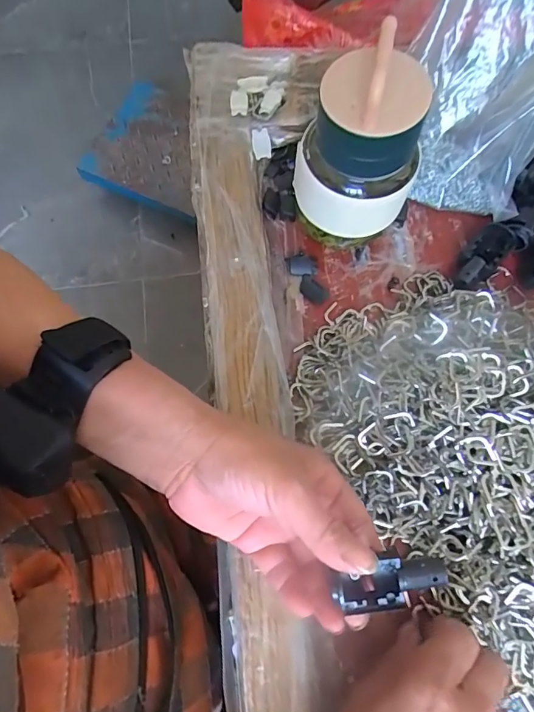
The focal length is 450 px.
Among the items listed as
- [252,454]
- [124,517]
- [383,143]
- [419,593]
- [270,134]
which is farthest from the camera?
[270,134]

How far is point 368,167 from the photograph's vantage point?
26.4cm

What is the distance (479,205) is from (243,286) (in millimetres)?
196

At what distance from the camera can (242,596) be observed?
25.3 cm

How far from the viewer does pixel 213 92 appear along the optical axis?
0.376 meters

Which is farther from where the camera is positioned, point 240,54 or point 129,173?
point 129,173

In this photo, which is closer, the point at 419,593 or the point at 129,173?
the point at 419,593

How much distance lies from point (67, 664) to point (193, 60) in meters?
0.432

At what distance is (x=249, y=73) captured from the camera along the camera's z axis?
375 millimetres

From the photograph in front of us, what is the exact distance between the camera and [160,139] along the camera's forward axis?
119.9 cm

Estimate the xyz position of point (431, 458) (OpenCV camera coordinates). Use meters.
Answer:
(0.095, 0.059, 0.260)

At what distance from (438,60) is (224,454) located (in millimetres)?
284

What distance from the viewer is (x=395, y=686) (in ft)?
0.689

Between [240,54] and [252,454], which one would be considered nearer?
[252,454]

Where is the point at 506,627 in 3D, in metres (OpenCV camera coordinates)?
(0.134, 0.152, 0.252)

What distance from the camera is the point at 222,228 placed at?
32.6cm

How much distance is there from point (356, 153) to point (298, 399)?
0.155 meters

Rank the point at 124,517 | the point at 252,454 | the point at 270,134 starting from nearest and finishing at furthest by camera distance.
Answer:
1. the point at 252,454
2. the point at 124,517
3. the point at 270,134

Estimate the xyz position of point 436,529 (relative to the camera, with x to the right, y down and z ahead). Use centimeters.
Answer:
(10.0, 10.2, 26.6)

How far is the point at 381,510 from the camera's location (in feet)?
0.908

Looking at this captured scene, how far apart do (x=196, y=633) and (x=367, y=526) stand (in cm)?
16.7

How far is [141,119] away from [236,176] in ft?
3.513

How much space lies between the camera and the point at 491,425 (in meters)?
0.251
